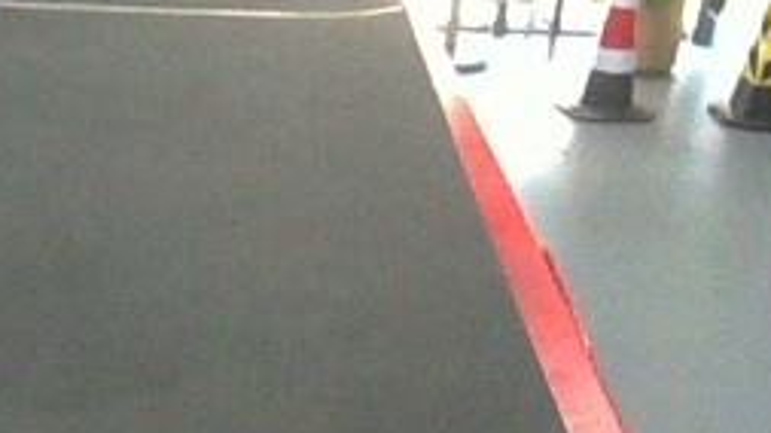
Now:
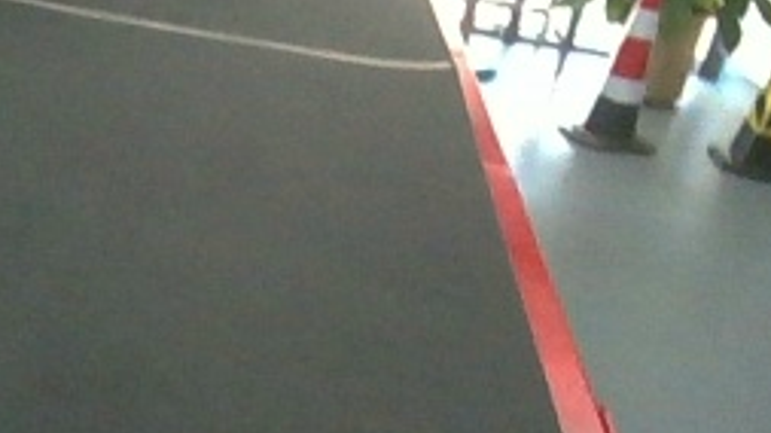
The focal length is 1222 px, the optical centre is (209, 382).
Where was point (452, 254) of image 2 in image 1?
[403, 151]
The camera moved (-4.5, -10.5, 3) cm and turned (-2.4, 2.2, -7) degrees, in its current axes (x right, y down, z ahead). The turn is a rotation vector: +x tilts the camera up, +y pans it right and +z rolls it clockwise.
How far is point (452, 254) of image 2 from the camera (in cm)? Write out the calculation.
Same point in image 1: (403, 151)
Lens distortion: small
Without the rotation = (403, 151) rotated by (2.4, -2.2, 7) degrees = (387, 122)
Parallax in y = 122 - 254 = -132 px
Pixels from centre = 122 - 382 = -260 px
Depth = (focal length · move down - pixels from centre · move ahead) / parallax = (1222 · (-10.5) - (-260) · 3) / (-132) = (-12831 - (-780)) / (-132) = -12051 / (-132) = 91.3 cm
